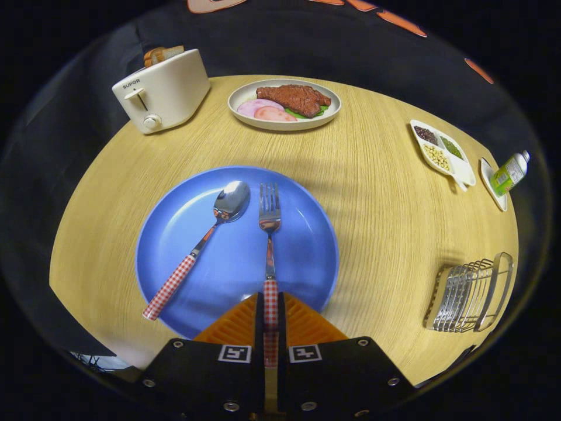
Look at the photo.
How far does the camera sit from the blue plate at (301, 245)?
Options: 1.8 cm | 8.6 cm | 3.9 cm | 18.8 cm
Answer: 18.8 cm
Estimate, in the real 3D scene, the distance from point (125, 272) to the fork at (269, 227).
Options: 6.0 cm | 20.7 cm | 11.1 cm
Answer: 20.7 cm
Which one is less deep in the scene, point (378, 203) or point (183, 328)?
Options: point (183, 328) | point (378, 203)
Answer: point (183, 328)
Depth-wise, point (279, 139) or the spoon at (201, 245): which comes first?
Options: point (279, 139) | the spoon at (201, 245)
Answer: the spoon at (201, 245)
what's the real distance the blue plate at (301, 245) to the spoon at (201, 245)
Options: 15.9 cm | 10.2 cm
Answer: 10.2 cm
